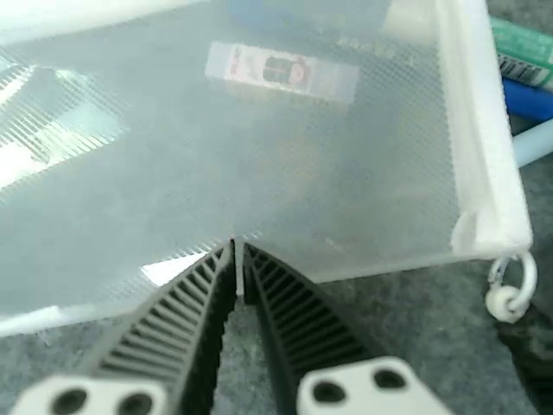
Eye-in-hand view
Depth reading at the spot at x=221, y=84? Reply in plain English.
The camera is separated from the spot at x=221, y=84 by 160 millimetres.
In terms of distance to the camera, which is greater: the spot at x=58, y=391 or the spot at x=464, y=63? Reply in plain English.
Between the spot at x=58, y=391 and the spot at x=464, y=63, the greater distance from the camera belongs to the spot at x=464, y=63.
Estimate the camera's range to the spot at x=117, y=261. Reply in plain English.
The depth of the spot at x=117, y=261 is 151 millimetres.
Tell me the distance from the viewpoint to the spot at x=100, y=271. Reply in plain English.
The camera sees the spot at x=100, y=271 at a depth of 151 millimetres.
